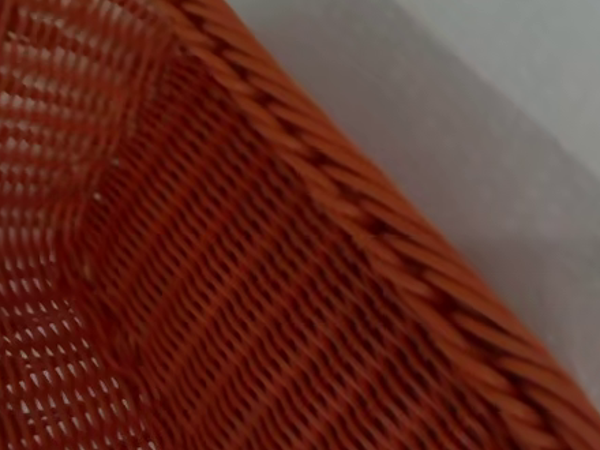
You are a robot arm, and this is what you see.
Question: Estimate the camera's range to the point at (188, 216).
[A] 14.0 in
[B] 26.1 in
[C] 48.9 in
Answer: A

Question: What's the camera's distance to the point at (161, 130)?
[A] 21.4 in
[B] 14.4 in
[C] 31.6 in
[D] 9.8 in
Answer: B

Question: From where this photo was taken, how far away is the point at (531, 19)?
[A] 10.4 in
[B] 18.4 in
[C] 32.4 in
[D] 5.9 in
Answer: A

